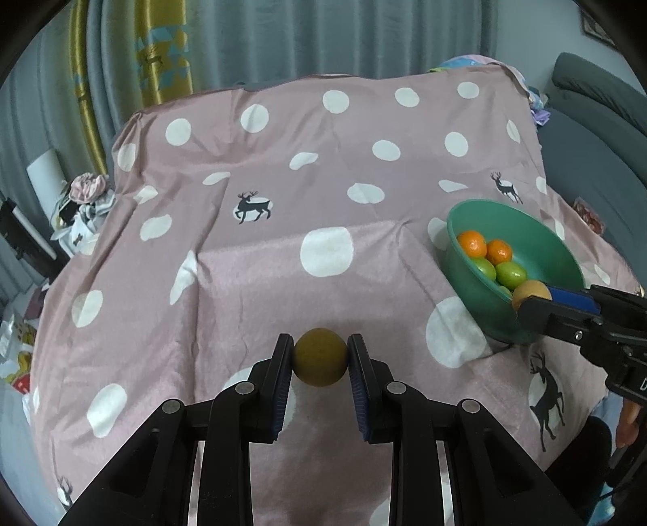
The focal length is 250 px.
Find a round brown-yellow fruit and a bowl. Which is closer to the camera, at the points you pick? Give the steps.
Round brown-yellow fruit: pixel (320, 357), depth ≈ 10.4 cm
Bowl: pixel (477, 295), depth ≈ 20.5 cm
Depths: 10.4 < 20.5
Closer to the camera: round brown-yellow fruit
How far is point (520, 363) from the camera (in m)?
0.166
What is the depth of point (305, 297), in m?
0.277
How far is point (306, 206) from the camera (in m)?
0.395
